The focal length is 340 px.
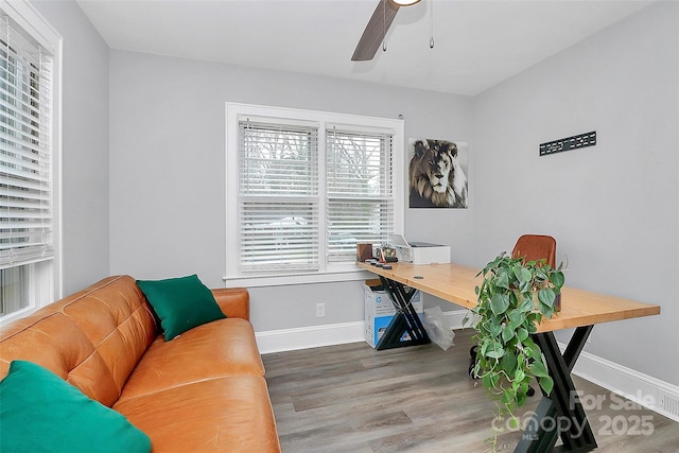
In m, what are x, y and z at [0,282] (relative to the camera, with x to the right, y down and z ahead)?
(-1.58, 0.26, 1.60)

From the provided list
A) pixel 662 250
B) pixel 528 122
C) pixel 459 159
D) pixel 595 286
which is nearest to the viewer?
pixel 662 250

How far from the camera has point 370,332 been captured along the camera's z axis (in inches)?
128

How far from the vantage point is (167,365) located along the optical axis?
5.79 ft

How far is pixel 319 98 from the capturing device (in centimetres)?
327

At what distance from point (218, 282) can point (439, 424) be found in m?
2.04

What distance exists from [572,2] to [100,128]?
3376 millimetres

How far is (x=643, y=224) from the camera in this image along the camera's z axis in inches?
89.3

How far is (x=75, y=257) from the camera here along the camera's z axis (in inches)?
85.0

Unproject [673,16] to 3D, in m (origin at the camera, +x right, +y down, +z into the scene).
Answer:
(2.05, -1.29, 2.10)

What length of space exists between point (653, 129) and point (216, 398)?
2.97 meters

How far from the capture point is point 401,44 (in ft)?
8.84

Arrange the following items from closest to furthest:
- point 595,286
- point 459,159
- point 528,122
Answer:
point 595,286, point 528,122, point 459,159

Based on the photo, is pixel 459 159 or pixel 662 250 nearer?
pixel 662 250

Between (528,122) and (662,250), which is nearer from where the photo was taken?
(662,250)

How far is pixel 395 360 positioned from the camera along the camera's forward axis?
2902mm

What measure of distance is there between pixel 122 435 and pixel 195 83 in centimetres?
272

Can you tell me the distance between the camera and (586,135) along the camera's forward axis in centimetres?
263

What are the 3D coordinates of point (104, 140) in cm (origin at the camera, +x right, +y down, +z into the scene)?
(-180, -66, 263)

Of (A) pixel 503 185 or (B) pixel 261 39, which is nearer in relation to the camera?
(B) pixel 261 39

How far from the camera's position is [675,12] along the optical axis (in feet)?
6.85

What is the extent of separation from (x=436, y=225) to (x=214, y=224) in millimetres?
2248

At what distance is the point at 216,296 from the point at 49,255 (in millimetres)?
1071
